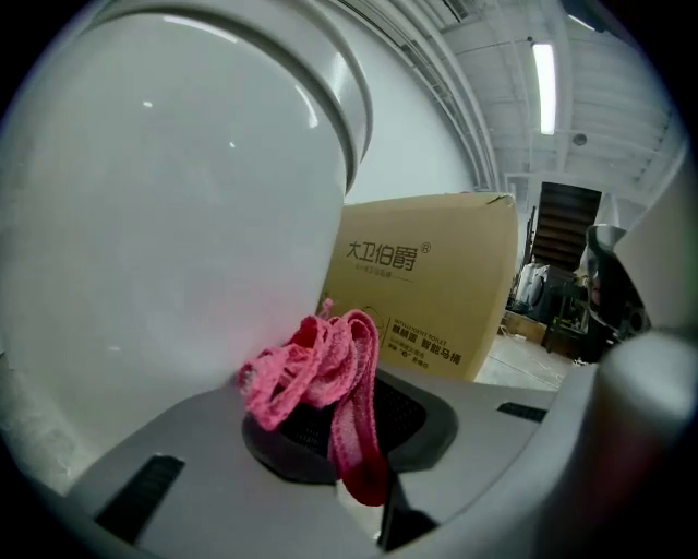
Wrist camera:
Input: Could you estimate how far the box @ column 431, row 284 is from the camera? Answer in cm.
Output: It's 44.1 centimetres away.
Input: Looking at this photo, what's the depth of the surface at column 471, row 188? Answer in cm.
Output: Around 230.7 centimetres.
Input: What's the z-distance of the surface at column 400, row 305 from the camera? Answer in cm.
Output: The camera is 51.0 centimetres from the surface at column 400, row 305.
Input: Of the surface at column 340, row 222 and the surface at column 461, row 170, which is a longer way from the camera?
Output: The surface at column 461, row 170 is further away.
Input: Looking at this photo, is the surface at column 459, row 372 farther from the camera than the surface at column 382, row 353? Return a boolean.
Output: False
